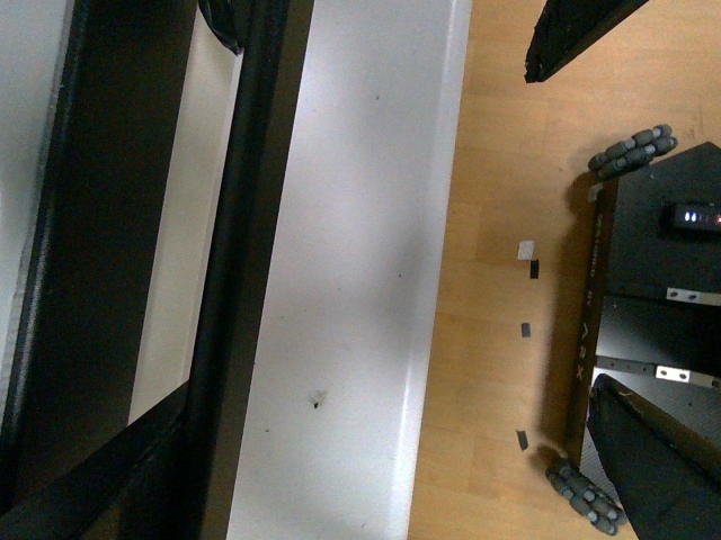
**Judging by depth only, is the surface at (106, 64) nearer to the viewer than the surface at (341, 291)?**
yes

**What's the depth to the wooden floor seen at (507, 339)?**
roughly 931 mm

